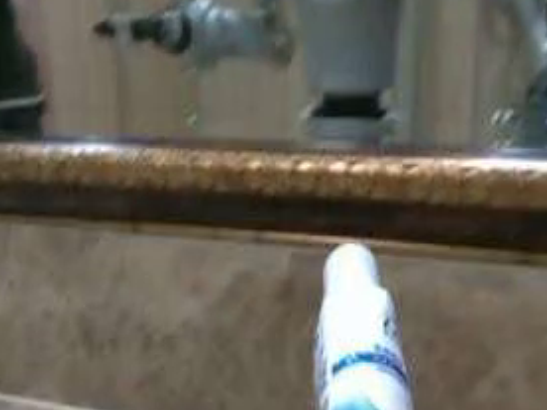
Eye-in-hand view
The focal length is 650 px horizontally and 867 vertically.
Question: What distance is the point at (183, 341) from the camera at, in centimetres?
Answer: 52.6

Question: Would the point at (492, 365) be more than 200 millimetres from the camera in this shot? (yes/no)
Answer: Yes.

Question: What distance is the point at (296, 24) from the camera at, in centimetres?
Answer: 138.6

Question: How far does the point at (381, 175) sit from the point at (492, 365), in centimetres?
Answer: 12.5

